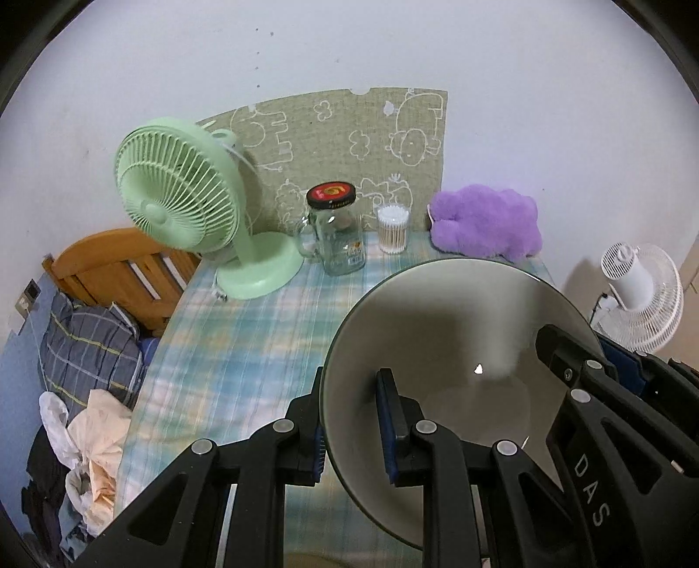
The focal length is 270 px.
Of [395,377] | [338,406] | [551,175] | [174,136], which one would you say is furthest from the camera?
[551,175]

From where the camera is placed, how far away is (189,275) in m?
0.582

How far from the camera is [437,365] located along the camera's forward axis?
137mm

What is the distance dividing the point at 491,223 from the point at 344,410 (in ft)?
1.369

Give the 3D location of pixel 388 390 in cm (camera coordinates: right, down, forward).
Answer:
(1.3, 3.2, 9.5)

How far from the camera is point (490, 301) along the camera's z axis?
0.127 metres

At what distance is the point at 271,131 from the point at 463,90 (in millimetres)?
325

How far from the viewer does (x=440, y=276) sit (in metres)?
0.124

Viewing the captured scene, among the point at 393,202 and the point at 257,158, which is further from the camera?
the point at 393,202

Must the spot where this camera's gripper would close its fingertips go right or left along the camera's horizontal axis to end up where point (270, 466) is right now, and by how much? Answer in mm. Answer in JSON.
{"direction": "left", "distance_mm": 21}

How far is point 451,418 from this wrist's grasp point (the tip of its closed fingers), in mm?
64

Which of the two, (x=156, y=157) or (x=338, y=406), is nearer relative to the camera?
(x=338, y=406)

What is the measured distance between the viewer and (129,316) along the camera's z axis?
2.424ft

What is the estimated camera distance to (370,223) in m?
0.513

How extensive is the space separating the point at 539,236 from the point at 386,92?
36.6 centimetres

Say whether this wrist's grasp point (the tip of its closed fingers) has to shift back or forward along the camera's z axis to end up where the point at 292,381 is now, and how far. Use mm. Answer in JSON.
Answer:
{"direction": "forward", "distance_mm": 195}

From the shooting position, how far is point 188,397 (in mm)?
314

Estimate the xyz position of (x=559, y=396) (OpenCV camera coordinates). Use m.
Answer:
(0.109, 0.048, 0.104)

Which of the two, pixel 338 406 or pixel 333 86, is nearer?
pixel 338 406

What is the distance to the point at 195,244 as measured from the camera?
0.308 m

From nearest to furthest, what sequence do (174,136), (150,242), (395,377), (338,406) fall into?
(338,406) → (395,377) → (174,136) → (150,242)

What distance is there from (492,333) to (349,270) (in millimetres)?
319

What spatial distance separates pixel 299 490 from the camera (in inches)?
9.28

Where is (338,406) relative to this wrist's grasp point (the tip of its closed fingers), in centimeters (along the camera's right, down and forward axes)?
(-0.5, 0.1, -4.1)

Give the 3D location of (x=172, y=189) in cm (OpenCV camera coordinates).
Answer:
(-19.6, -12.5, 22.4)

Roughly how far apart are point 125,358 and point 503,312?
981 millimetres

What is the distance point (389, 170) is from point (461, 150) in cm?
13.3
